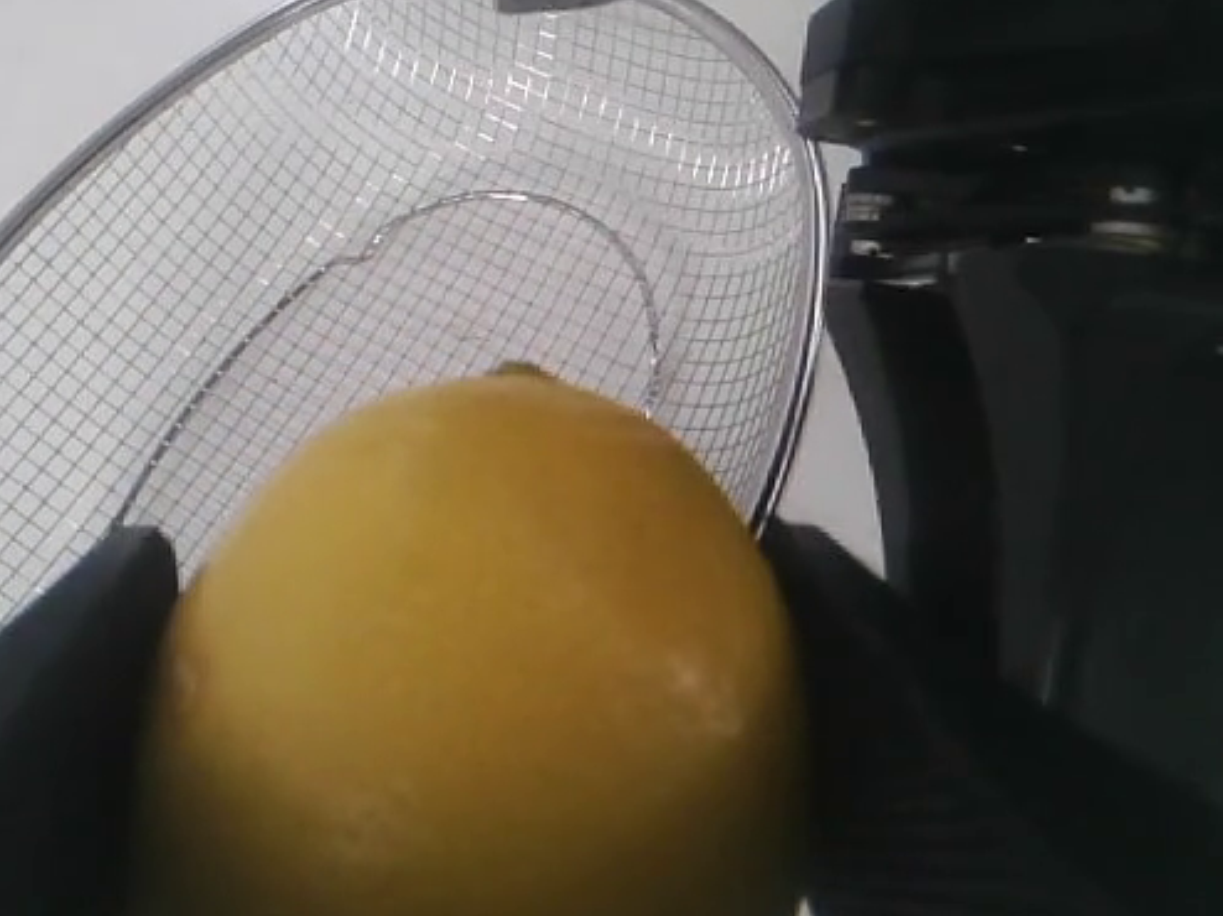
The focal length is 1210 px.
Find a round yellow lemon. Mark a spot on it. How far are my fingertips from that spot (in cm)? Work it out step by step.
Where the fingertips would meet: pixel (466, 611), depth ≈ 12.0 cm
Round yellow lemon: pixel (484, 689), depth ≈ 8.6 cm
Ahead = object depth − fingertip depth = 8.6 − 12.0 = -3.4 cm
Right of the fingertips ≈ 0.1 cm
Down from the fingertips ≈ -0.4 cm
Total distance = √(ahead² + right² + down²) = √((-3.4)² + 0.1² + (-0.4)²) = 3.4 cm
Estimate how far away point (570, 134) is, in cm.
35.2
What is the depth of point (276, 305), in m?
0.372
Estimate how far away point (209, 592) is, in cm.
10.0
